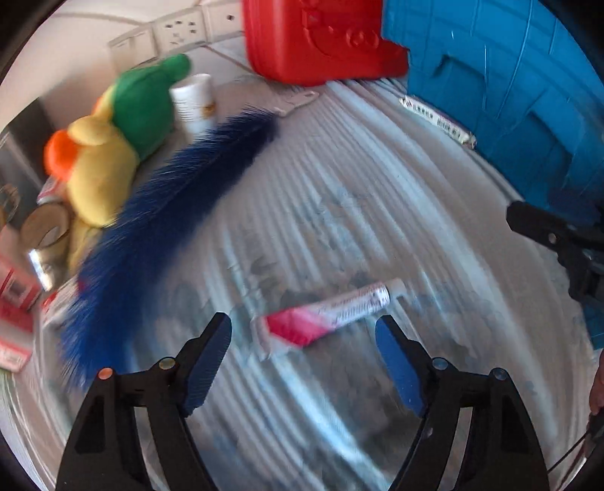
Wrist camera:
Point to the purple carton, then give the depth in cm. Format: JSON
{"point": null, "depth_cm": null}
Is pixel 248,286 nearer the camera than pixel 366,197 is? Format: JSON
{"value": true}
At which pixel can you see the tablecloth, and how far away, in cm? Format: JSON
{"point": [378, 181], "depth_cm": 18}
